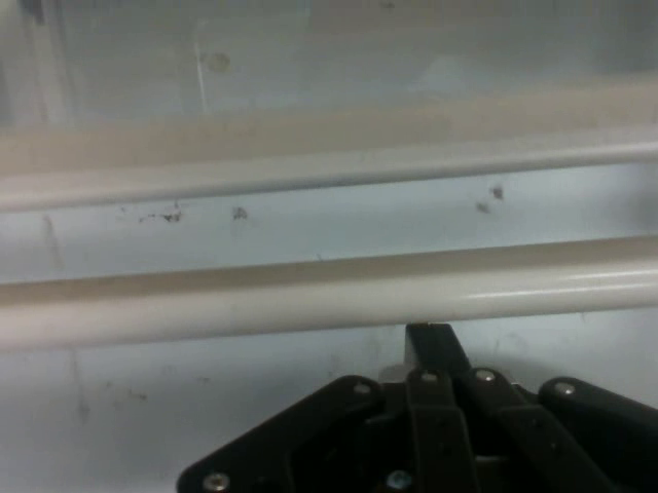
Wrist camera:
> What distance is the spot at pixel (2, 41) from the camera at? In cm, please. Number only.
33.4
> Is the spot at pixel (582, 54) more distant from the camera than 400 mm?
no
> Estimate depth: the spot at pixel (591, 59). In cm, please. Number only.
32.9
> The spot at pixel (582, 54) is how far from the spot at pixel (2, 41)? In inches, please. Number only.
12.1
